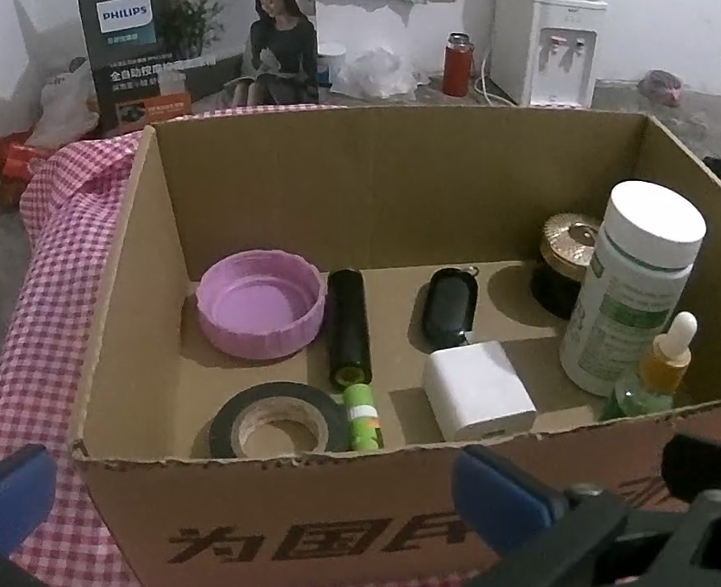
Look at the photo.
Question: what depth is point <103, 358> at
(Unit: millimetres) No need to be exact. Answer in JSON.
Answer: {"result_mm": 191}

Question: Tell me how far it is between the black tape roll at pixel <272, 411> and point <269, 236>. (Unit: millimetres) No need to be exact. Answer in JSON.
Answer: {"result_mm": 120}

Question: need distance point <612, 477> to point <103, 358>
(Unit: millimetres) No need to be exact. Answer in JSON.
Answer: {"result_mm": 187}

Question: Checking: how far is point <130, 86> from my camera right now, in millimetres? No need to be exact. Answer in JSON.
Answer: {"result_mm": 1081}

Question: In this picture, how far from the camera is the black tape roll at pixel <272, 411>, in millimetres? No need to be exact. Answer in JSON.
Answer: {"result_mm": 301}

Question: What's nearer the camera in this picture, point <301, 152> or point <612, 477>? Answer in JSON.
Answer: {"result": "point <612, 477>"}

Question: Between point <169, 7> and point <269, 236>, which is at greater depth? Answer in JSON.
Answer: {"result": "point <169, 7>"}

